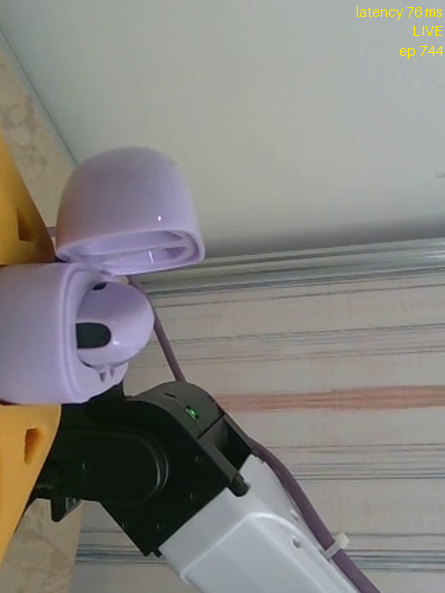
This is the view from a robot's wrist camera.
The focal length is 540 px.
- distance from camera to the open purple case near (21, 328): 6.9 cm
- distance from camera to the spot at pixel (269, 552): 24.1 cm
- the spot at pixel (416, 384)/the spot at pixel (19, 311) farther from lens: the spot at pixel (416, 384)
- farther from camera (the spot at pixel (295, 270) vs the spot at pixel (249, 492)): the spot at pixel (295, 270)
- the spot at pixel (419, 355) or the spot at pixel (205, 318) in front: the spot at pixel (419, 355)
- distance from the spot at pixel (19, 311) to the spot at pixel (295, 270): 89.7 cm
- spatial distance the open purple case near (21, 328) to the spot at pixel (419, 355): 81.7 cm
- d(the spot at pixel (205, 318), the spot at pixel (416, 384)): 36.2 cm
